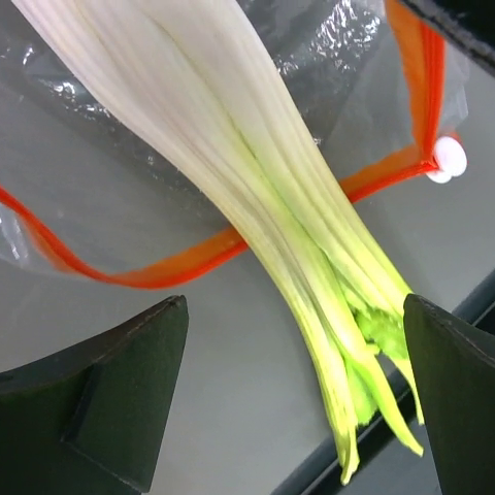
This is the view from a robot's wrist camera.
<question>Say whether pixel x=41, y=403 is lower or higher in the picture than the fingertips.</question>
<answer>lower</answer>
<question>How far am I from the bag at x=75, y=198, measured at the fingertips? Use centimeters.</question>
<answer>~9.9 cm</answer>
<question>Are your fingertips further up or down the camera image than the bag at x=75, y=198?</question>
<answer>down</answer>
